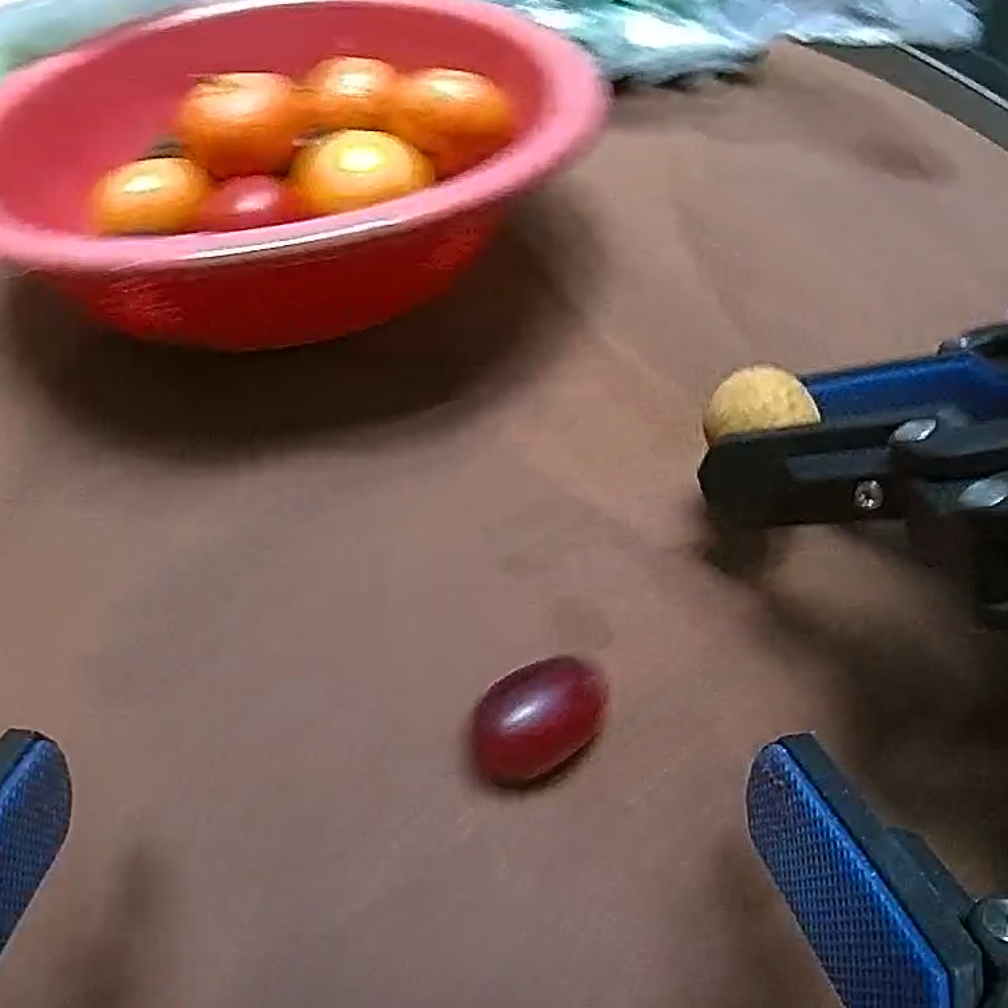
For the longan near (758, 403) to get to the red grape near (537, 723), it must be dragged across the image to the left.
the on-screen vertical direction for getting the red grape near (537, 723) to the longan near (758, 403) is up
